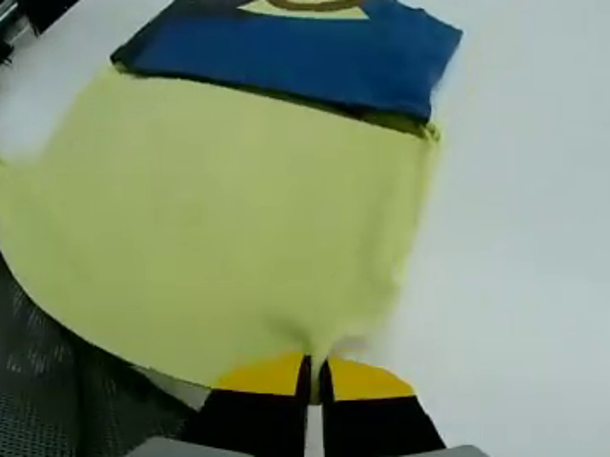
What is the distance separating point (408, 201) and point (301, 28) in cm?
21.5

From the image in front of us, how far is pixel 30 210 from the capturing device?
0.791ft

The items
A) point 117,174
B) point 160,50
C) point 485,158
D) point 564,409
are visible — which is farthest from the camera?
point 160,50

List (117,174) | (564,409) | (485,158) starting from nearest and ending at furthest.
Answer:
(564,409), (485,158), (117,174)

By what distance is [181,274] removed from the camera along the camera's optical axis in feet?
0.675

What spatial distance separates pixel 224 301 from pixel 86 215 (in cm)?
13.7

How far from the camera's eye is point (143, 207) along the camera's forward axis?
238 mm

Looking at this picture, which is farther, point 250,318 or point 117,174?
point 117,174

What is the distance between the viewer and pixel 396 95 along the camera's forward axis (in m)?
0.257

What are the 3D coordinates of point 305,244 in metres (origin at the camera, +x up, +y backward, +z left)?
(-0.010, -0.214, 0.000)

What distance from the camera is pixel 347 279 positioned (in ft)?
0.660

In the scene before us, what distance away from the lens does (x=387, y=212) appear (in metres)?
0.220

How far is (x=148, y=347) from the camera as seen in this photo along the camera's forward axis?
173 millimetres

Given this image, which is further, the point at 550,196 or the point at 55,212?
the point at 55,212

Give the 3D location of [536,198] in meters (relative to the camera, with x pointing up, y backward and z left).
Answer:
(0.017, -0.213, -0.160)

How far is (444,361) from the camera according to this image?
18.0 cm

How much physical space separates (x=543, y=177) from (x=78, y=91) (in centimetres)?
46.9

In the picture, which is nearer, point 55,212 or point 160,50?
point 55,212

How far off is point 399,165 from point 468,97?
96mm

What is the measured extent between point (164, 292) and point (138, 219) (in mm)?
65

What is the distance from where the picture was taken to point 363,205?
0.224m

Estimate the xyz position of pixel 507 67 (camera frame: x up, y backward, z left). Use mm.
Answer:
(143, -270, -187)

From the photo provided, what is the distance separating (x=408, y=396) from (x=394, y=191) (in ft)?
0.523
